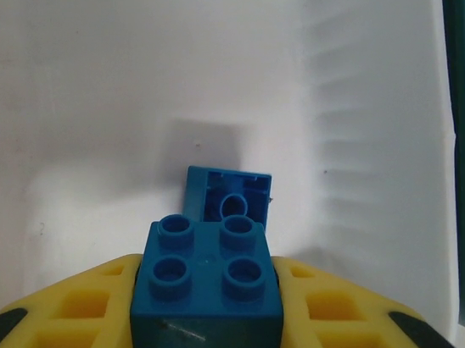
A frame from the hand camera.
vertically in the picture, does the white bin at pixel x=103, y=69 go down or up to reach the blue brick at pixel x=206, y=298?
Down.
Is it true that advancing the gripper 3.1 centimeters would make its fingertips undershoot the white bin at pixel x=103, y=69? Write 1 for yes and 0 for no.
1
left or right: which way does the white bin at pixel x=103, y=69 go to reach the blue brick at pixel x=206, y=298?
Right.
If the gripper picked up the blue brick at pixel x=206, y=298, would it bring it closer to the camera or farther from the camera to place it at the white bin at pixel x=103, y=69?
Farther.
